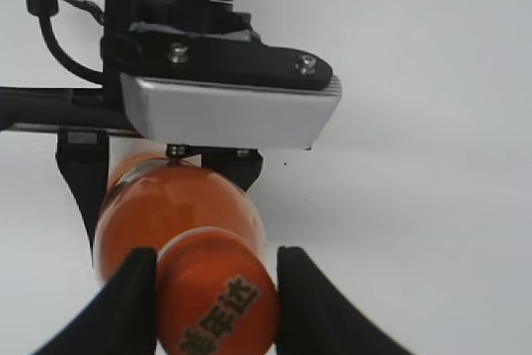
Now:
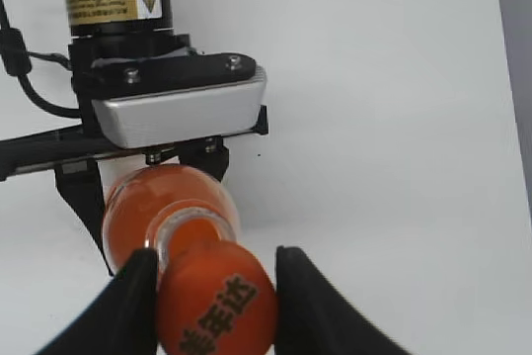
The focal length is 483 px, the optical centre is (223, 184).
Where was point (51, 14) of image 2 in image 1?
out of view
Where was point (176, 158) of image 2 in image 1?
[199, 157]
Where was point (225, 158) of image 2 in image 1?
[257, 168]
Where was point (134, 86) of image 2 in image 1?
[179, 68]
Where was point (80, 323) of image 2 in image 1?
on the gripper
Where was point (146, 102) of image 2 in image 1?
[189, 91]
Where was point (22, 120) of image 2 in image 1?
[34, 66]
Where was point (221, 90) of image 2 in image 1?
[284, 96]
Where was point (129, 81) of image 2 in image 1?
[174, 60]
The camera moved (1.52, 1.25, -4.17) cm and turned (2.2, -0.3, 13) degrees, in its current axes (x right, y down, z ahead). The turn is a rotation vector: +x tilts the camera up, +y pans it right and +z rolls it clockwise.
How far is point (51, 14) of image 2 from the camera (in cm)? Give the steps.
Match in image 1: out of view, so can't triangulate
Estimated depth: about 36.6 cm
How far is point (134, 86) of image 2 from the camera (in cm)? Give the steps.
Match in image 1: (179, 68)
Lens distortion: small
Corrected for the turn = (179, 68) rotated by (-2.2, 0.3, -13) degrees = (159, 100)
Disparity in x = 159 - 134 = 25 px
Pixels from centre = 159 - 223 = -64 px
Depth = (focal length * move right - pixels from centre * move ahead) / disparity = (483 * 1.52 - (-64) * (-4.17)) / 25 = (734.16 - 266.88) / 25 = 467.28 / 25 = 18.7 cm
